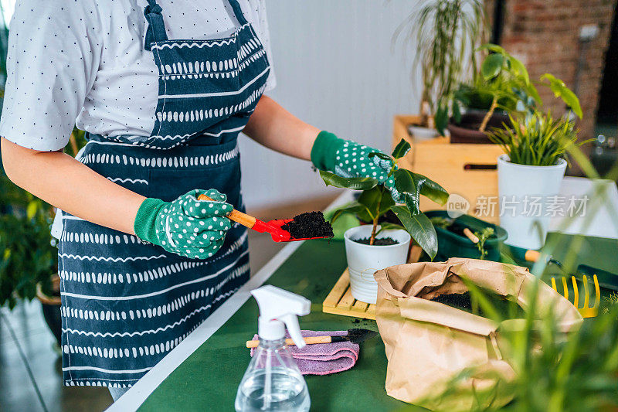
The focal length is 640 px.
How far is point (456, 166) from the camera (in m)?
1.497
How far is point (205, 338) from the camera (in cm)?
105.4
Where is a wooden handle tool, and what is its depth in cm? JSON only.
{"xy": [311, 340], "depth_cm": 99.0}
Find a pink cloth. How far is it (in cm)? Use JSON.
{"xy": [324, 354], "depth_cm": 96.7}
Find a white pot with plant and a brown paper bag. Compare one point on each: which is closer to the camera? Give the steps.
White pot with plant: pixel (385, 234), depth ≈ 117.6 cm
Brown paper bag: pixel (453, 329), depth ≈ 84.4 cm
Depths: 84.4 < 117.6
Closer to the camera: brown paper bag
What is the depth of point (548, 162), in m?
1.318
